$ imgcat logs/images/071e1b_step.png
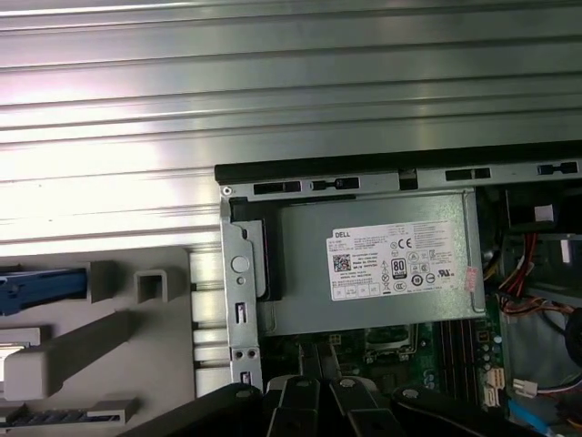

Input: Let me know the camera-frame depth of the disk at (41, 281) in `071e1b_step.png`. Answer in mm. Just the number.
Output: 267
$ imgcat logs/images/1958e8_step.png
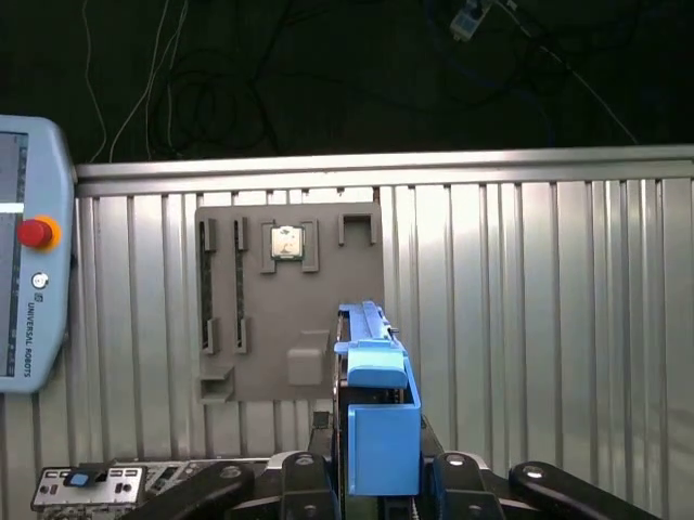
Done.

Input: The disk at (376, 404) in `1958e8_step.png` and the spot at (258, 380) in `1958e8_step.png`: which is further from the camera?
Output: spot at (258, 380) in `1958e8_step.png`
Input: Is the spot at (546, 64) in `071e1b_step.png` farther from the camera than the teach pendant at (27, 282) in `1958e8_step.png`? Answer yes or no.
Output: No
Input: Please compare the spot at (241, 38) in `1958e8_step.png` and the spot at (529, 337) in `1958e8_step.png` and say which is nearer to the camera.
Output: spot at (529, 337) in `1958e8_step.png`
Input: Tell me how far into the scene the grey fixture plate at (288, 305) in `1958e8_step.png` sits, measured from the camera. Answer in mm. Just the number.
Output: 478
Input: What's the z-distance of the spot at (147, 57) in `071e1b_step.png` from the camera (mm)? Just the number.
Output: 379
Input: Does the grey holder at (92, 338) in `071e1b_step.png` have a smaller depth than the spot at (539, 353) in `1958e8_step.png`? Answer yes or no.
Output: Yes
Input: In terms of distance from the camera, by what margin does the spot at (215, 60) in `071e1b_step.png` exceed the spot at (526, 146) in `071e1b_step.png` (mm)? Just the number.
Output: 170
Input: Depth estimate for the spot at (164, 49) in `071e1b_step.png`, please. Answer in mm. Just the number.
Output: 380
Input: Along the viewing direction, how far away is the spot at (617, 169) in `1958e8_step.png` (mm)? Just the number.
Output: 480
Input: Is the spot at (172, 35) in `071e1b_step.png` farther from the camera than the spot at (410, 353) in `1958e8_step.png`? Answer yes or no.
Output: No
